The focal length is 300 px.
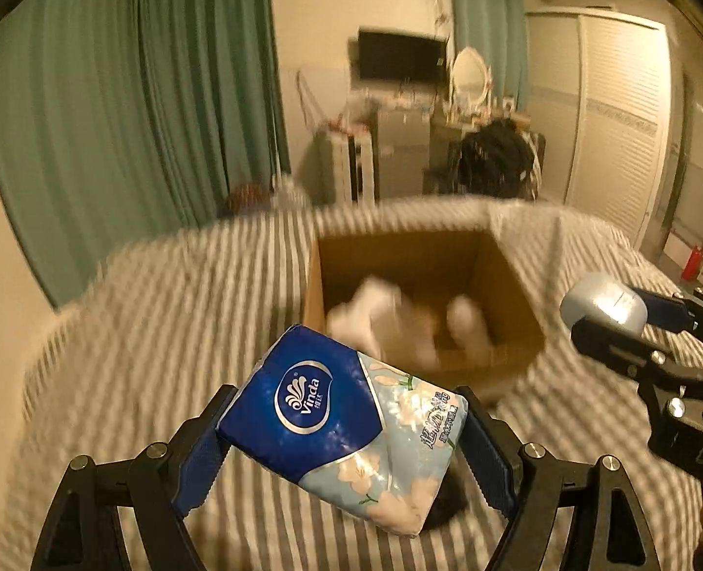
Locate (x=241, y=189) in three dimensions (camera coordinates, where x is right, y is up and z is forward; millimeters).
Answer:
(-787, 707, 2005)

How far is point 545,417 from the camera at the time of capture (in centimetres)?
23.5

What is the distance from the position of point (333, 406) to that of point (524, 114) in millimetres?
2686

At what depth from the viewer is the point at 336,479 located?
74 mm

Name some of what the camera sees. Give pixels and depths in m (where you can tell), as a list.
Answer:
- blue Vinda tissue pack (342, 424): 0.084 m
- case (603, 305)
- open cardboard box (503, 268): 0.300 m

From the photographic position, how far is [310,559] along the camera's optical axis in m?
0.164

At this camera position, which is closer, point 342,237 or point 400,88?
point 342,237

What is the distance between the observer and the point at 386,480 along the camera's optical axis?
0.242 feet

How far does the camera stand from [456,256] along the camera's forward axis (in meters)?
0.372

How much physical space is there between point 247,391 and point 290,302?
29.2 centimetres

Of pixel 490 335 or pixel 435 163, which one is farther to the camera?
pixel 435 163

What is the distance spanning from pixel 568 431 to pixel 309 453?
0.263 metres

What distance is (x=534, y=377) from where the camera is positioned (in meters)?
0.277

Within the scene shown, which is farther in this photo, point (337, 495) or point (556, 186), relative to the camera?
point (556, 186)

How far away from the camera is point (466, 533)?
17.4cm

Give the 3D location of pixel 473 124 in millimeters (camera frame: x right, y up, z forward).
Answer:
(903, 1215, 1874)

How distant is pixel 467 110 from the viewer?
191.6 centimetres

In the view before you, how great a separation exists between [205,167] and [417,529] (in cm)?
231.3
